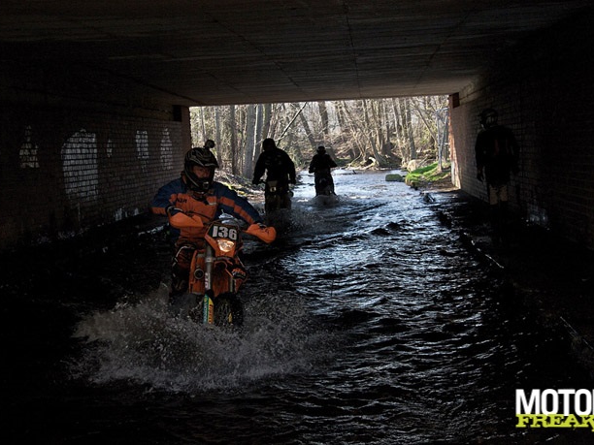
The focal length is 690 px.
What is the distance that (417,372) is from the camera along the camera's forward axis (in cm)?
523

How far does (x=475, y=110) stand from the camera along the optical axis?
18.5 metres

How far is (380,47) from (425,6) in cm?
340

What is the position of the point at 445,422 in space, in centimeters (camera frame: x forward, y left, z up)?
(426, -92, -124)

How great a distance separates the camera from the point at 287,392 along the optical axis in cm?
489

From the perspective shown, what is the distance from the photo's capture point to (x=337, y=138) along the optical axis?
56729 millimetres

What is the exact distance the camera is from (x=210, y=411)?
4580 mm

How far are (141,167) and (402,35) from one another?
9.92 metres

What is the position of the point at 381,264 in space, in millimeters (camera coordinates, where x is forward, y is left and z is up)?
(10077, -1247, -613)

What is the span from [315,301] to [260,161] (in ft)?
23.6

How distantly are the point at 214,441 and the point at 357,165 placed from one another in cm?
4618

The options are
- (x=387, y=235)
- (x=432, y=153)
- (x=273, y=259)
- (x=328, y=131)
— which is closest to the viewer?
(x=273, y=259)

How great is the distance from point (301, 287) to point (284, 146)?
46064 millimetres

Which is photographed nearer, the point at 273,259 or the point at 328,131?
the point at 273,259

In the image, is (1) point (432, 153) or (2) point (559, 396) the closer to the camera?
(2) point (559, 396)

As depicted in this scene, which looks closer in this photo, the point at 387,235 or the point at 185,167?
the point at 185,167

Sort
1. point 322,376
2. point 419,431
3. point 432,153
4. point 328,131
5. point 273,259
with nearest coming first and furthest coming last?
point 419,431 < point 322,376 < point 273,259 < point 432,153 < point 328,131

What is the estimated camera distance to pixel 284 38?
10186 millimetres

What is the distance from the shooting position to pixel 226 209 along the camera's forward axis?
20.5 ft

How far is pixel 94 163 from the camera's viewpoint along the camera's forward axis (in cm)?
1510

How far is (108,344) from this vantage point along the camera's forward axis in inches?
246

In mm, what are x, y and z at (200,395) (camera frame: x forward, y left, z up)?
(4875, 688, -1231)

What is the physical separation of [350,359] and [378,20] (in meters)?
5.22
